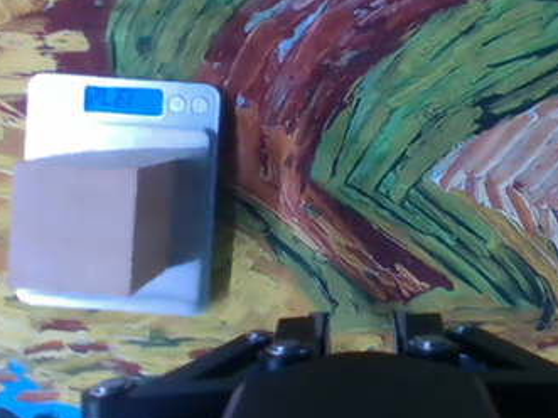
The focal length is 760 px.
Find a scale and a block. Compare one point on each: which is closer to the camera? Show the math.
Scale: pixel (91, 113), depth ≈ 41.1 cm
Block: pixel (91, 198), depth ≈ 34.6 cm
Comparison: 34.6 < 41.1
Closer: block
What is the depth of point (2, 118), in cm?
42.4
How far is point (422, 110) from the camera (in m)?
0.414
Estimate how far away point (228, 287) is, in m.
0.420
